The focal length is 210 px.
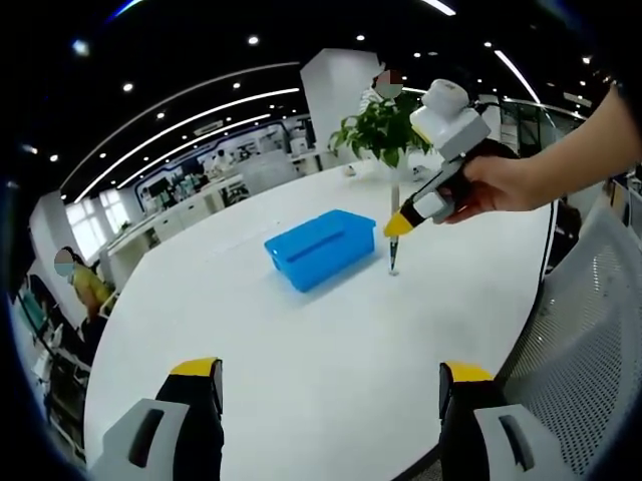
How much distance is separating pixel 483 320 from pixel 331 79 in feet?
10.872

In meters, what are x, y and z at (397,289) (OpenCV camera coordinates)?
(0.090, 0.041, 0.282)

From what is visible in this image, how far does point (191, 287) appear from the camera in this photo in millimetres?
405

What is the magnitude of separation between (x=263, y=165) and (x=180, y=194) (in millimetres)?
3970

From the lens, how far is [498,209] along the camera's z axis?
0.188m

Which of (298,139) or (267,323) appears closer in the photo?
(267,323)

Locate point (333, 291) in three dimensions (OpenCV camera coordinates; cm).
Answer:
(0.1, 4.6, 30.8)

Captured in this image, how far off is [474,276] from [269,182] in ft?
5.407

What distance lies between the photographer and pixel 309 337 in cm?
24.7

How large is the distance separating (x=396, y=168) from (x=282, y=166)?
1251 mm

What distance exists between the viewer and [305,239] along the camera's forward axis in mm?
409

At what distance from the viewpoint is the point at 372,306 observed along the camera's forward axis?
0.267 m

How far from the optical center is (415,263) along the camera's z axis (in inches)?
12.57

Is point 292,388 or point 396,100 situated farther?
point 396,100

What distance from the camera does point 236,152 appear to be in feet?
14.035

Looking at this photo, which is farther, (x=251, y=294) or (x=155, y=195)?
(x=155, y=195)

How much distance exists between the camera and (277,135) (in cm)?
442.0
